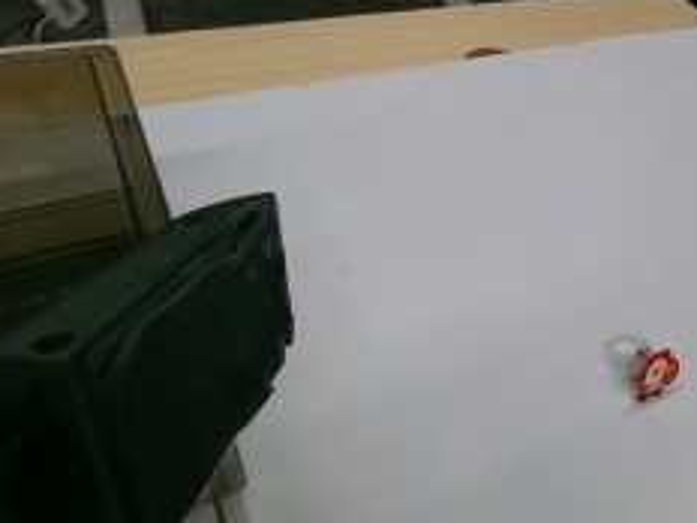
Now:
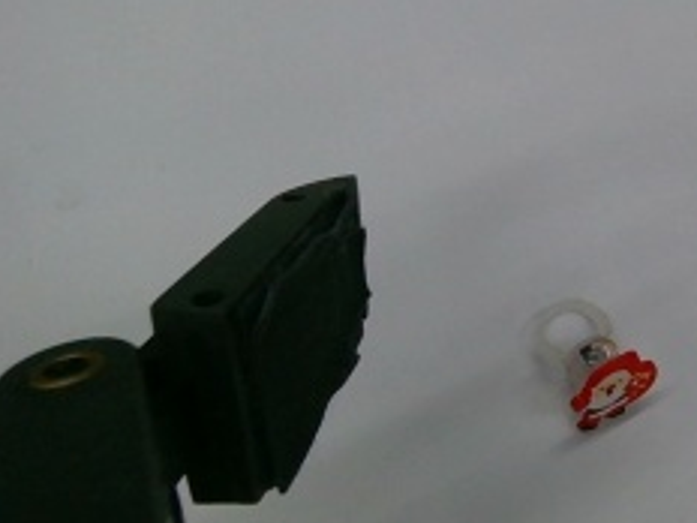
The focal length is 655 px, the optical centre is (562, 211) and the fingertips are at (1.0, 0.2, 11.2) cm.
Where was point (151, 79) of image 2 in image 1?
[380, 204]
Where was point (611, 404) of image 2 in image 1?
[656, 383]
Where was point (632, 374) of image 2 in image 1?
[667, 364]
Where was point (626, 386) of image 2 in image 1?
[664, 372]
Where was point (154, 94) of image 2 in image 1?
[383, 212]
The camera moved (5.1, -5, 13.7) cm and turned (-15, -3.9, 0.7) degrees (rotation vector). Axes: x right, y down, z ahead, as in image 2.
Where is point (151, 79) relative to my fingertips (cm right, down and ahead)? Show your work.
Match in image 1: (380, 204)
Lens distortion: small
Corrected for the turn = (380, 204) rotated by (15, 3.9, -0.7) degrees = (420, 32)
Parallax in x = 420 − 151 = 269 px
Pixels from centre = 420 − 562 = -142 px
Depth = (focal length × move right − pixels from centre × move ahead) / parallax = (655 × 5.1 − (-142) × 13.7) / 269 = (3340.5 − (-1945.4)) / 269 = 5285.9 / 269 = 19.7 cm
Right of the camera = (x − centre x) × depth / focal length = (151 − 562) × 19.7 / 655 = -12.4 cm
Down from the camera = (y − centre y) × depth / focal length = (79 − 211) × 19.7 / 655 = -4.0 cm
From the fingertips = (right, down, depth) − fingertips = (-12.4, -4.0, 19.7) − (1.0, 0.2, 11.2) = (-13.4, -4.2, 8.5) cm
Between the fingers? no
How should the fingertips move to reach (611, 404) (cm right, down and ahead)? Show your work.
Match in image 1: (656, 383)
Lens distortion: small
Corrected for the turn = (656, 383) rotated by (15, 3.9, -0.7) degrees = (699, 207)
Parallax in y = 207 − 404 = -197 px
Pixels from centre = 207 − 211 = -4 px
Depth = (focal length × move down − pixels from centre × move ahead) / parallax = (655 × (-5) − (-4) × 13.7) / (-197) = (-3275 − (-54.8)) / (-197) = -3220.2 / (-197) = 16.3 cm
Right of the camera = (x − centre x) × depth / focal length = (611 − 562) × 16.3 / 655 = 1.2 cm
Down from the camera = (y − centre y) × depth / focal length = (404 − 211) × 16.3 / 655 = 4.8 cm
From the fingertips = (right, down, depth) − fingertips = (1.2, 4.8, 16.3) − (1.0, 0.2, 11.2) = (0.2, 4.6, 5.1) cm
Between the fingers? no
